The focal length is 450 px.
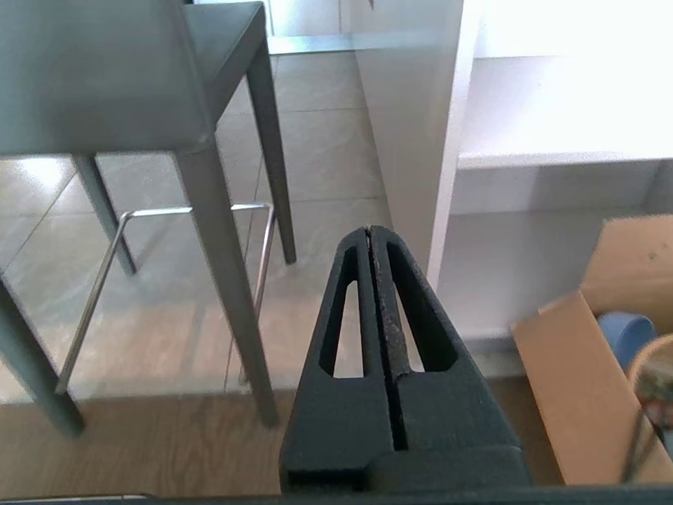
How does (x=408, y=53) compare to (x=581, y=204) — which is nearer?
(x=408, y=53)

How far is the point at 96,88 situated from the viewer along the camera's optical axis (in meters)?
0.407

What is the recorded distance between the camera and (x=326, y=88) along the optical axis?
1.932 m

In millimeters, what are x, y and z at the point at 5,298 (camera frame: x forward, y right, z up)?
(622, -462, -64)

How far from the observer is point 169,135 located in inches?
17.32

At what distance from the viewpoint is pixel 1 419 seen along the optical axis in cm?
83.1

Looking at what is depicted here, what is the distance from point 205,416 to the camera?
820mm

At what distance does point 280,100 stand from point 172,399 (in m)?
1.375

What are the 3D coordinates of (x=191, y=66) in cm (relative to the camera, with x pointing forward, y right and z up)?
(40.8, -13.2, 16.9)

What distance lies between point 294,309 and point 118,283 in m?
0.448

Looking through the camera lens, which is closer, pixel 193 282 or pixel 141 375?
pixel 141 375

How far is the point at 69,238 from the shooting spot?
122.5 cm

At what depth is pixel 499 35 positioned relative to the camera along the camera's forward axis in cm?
78.9

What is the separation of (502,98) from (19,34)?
1.939 feet

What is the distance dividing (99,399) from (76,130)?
0.613 m

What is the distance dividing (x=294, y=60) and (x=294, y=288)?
59.96 inches

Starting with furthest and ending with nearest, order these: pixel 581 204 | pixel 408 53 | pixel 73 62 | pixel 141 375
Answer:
pixel 581 204 → pixel 141 375 → pixel 408 53 → pixel 73 62

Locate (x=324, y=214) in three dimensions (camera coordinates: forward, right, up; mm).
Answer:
(1271, -30, 105)

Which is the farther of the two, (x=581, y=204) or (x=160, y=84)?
(x=581, y=204)

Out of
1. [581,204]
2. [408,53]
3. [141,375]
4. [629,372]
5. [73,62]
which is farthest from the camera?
[581,204]

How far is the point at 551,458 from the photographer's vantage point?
0.744m

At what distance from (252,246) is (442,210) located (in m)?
0.678

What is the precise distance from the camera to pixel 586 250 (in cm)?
92.5
